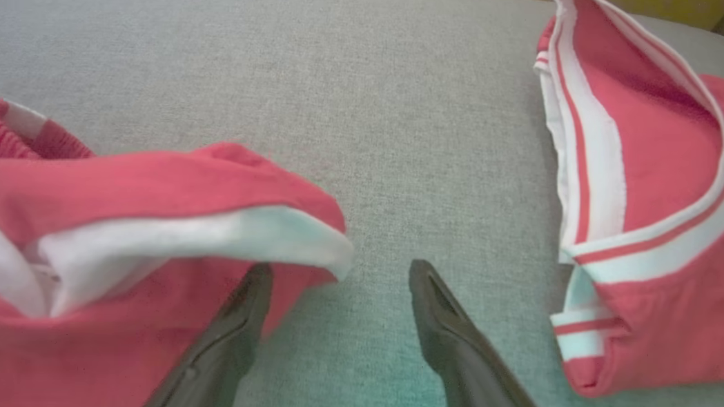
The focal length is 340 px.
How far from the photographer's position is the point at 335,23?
267mm

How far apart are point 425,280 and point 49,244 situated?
9.7 centimetres

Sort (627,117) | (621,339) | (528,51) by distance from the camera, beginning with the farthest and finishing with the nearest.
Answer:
(528,51)
(627,117)
(621,339)

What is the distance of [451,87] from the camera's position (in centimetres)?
22.4

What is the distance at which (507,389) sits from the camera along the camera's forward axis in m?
0.064

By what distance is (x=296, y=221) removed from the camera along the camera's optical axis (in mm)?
89

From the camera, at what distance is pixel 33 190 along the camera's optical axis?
0.078 m

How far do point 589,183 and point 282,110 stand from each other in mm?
156

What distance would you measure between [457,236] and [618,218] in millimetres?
60

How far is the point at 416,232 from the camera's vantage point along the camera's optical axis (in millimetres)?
159

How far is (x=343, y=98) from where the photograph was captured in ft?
0.686

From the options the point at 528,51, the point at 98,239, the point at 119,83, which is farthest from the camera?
the point at 528,51

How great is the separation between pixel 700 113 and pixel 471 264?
5.40 inches

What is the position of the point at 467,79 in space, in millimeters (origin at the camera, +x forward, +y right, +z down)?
(231, 66, -78)

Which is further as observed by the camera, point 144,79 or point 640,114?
point 144,79

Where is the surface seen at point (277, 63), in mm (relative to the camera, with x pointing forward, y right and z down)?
(228, -55, -90)

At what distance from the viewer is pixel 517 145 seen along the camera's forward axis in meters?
0.197

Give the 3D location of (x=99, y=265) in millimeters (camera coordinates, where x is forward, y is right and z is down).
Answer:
(74, -62, 14)

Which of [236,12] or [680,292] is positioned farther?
[236,12]

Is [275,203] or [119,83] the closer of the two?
[275,203]

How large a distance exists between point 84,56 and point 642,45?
338 mm

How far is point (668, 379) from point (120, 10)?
0.405m

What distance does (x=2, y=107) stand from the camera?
0.126 meters
